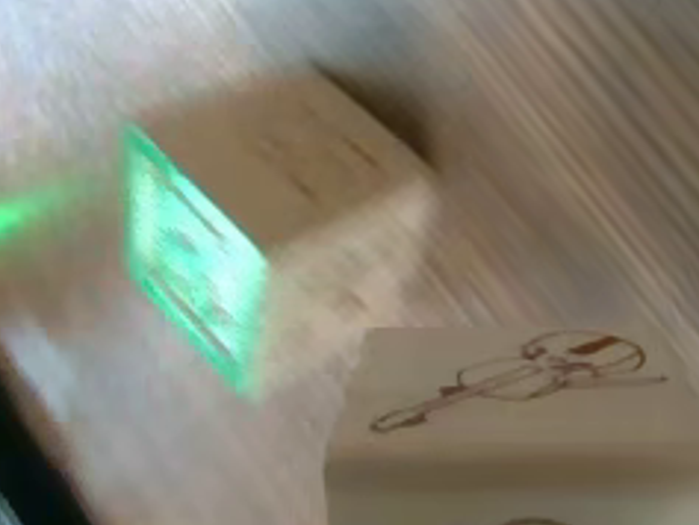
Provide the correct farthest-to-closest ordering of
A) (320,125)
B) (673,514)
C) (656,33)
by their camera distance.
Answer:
(320,125), (656,33), (673,514)

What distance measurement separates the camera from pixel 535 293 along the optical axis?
13.0 cm

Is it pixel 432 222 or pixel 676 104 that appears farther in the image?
pixel 432 222

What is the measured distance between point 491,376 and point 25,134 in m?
0.192

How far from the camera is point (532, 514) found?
7.6 centimetres

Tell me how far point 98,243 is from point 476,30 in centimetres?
14.8

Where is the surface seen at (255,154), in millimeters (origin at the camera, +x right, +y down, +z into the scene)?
(-12, -14, 132)

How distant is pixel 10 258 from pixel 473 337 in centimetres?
23.2

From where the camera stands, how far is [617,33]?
0.340ft

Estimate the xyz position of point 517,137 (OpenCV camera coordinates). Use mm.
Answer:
(22, -16, 121)

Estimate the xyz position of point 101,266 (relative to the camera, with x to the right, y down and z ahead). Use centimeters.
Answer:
(-6.1, 0.1, 24.9)

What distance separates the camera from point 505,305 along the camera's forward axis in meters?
0.136

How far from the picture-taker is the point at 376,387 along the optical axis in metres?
0.091

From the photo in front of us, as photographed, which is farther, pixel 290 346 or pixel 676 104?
pixel 290 346

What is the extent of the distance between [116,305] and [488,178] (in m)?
0.148

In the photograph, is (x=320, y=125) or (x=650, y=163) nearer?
(x=650, y=163)

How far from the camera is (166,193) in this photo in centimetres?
13.3

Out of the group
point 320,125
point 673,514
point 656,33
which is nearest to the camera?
point 673,514

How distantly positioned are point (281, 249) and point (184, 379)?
0.406ft

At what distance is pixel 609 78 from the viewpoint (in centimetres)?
10.7

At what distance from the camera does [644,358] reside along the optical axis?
9.3cm

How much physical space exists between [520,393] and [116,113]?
144 mm

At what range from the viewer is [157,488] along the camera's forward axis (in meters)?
0.288
